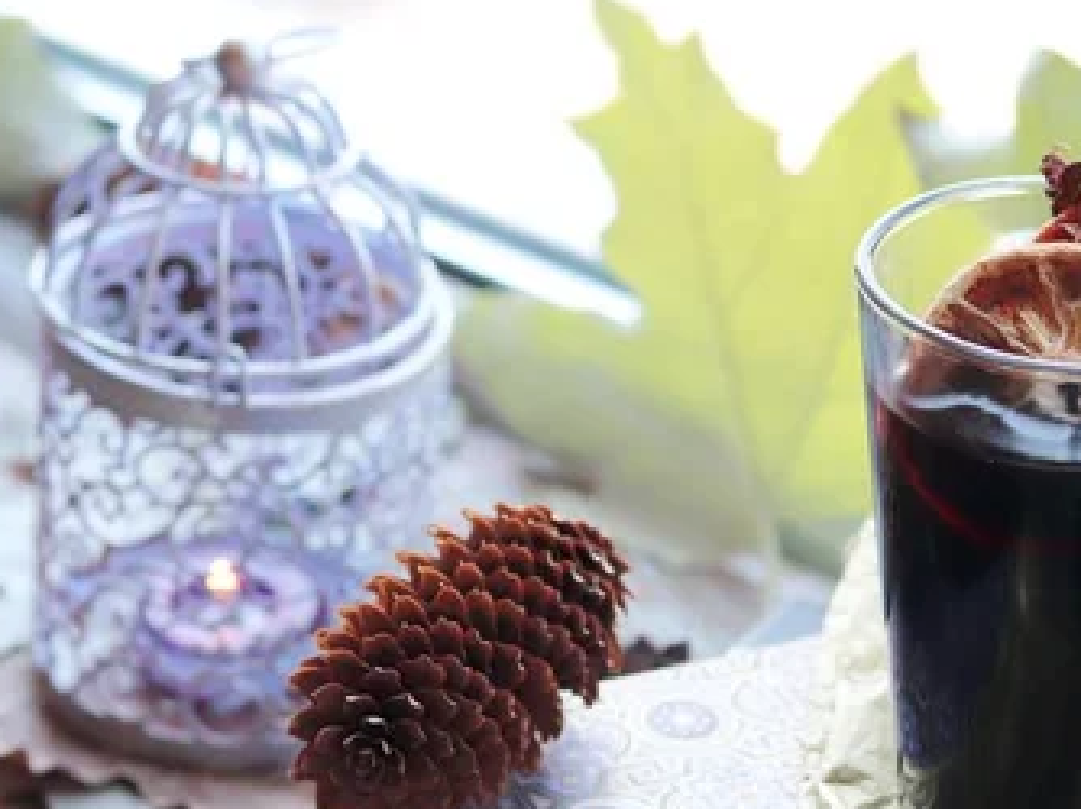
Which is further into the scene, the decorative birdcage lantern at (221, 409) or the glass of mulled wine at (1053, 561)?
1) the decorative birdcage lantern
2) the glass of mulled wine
1)
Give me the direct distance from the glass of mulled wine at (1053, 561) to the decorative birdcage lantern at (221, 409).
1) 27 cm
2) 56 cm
1)
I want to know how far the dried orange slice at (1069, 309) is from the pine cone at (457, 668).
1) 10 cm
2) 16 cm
2)
